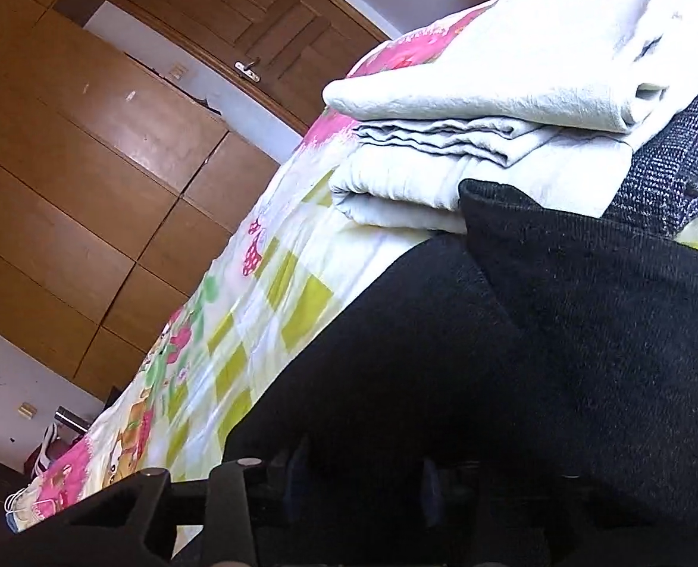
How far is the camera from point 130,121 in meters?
1.845

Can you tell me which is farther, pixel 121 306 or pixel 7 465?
pixel 121 306

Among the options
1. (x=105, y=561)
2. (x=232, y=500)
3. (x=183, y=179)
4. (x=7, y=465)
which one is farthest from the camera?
(x=183, y=179)

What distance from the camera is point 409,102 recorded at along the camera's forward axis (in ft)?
0.600

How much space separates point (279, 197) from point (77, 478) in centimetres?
101.2

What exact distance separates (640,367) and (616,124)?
0.218ft

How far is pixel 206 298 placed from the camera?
2.510 ft

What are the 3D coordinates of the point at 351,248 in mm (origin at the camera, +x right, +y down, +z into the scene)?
(2, -26, 324)

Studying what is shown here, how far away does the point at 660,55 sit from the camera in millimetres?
103

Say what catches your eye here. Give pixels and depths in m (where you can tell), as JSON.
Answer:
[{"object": "wooden wardrobe", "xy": [58, 163], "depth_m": 1.788}, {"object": "pants", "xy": [594, 342]}, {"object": "yellow-checked floral bedspread", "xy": [237, 342]}]

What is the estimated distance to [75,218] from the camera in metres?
1.884

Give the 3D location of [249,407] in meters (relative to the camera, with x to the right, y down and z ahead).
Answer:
(-0.080, 0.096, 0.334)

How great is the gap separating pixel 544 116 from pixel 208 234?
83.73 inches

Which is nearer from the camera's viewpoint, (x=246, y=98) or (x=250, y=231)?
(x=250, y=231)

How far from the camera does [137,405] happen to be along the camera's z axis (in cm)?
84.4

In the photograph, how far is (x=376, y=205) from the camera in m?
0.234

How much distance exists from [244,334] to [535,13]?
39.2cm

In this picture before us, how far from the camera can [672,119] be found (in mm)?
114
